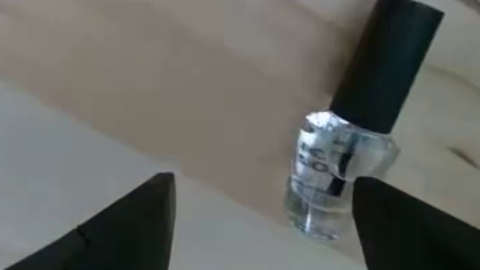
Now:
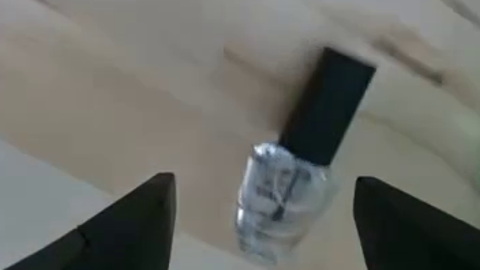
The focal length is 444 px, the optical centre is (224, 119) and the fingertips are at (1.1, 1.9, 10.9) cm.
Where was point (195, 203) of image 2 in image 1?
[241, 169]
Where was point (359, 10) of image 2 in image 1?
out of view
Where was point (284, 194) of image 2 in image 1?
[340, 165]
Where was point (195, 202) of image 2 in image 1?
[242, 168]
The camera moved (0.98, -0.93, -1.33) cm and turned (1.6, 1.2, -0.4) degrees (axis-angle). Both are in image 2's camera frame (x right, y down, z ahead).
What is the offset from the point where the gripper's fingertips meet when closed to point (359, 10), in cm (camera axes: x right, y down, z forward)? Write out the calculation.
In image 1: out of view, so can't triangulate
Estimated depth ≈ 12.2 cm
Right of the camera = (x - centre x) * depth / focal length = (359 - 224) * 12.2 / 444 = 3.7 cm
Down from the camera = (y - centre y) * depth / focal length = (10 - 119) * 12.2 / 444 = -3.0 cm
From the fingertips = (right, down, depth) - fingertips = (3.7, -3.0, 12.2) - (1.1, 1.9, 10.9) = (2.6, -4.9, 1.3) cm
Between the fingers? no
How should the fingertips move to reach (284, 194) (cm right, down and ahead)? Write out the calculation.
In image 1: (340, 165)
Lens distortion: small
With the camera's turn undone = (340, 165) rotated by (-1.6, -1.2, 0.4) degrees = (330, 178)
Shift in x = 330 - 284 = 46 px
Pixels from centre = 330 - 224 = 106 px
Depth = (focal length * move right - pixels from centre * move ahead) / shift = (444 * 0.98 - 106 * (-1.33)) / 46 = (435.12 - (-140.98)) / 46 = 576.1 / 46 = 12.5 cm
Right of the camera = (x - centre x) * depth / focal length = (284 - 224) * 12.5 / 444 = 1.7 cm
Down from the camera = (y - centre y) * depth / focal length = (194 - 119) * 12.5 / 444 = 2.1 cm
From the fingertips = (right, down, depth) - fingertips = (1.7, 2.1, 12.5) - (1.1, 1.9, 10.9) = (0.6, 0.2, 1.6) cm
Between the fingers? maybe
